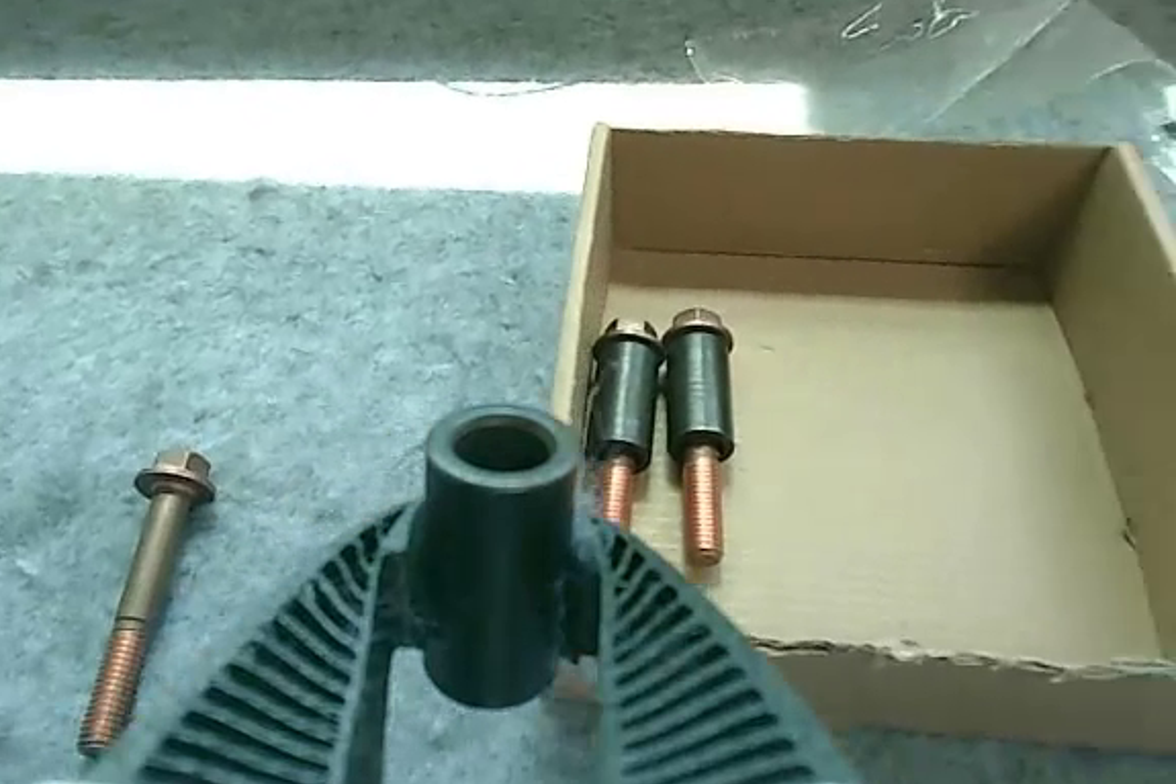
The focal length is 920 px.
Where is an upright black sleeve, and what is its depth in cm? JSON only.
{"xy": [504, 541], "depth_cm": 10.1}
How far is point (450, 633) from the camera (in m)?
0.109
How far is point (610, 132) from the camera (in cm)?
26.9
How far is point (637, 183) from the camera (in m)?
0.284
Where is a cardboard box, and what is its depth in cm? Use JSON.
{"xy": [1072, 672], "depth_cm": 16.9}
